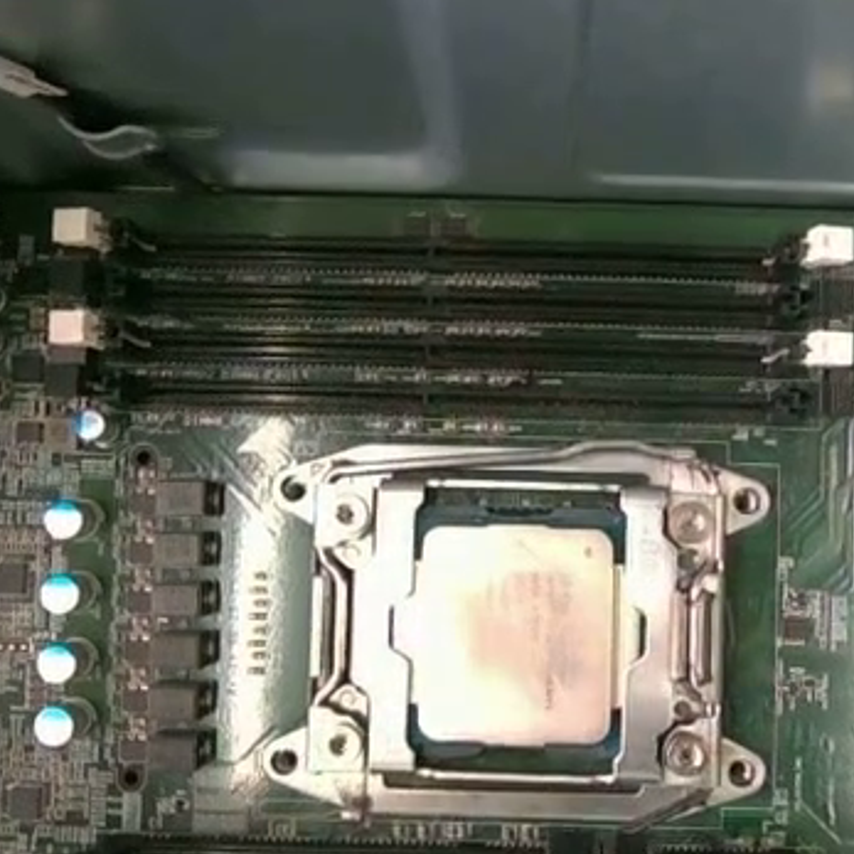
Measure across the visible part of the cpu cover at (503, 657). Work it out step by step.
True size ≈ 7.6 cm
Edge pixels: (499, 820), (509, 449)
Apparent size = √((509 − 499)² + (820 − 449)²) = 371 px
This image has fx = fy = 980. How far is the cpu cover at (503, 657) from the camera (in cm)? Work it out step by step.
Distance = focal length × true size ÷ apparent size = 980 × 7.6 ÷ 371 = 20.1 cm
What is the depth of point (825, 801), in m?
0.20
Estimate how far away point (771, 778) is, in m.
0.20
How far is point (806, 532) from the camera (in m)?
0.20
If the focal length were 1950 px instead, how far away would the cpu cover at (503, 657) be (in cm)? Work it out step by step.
Distance = focal length × true size ÷ apparent size = 1950 × 7.6 ÷ 371 = 39.9 cm
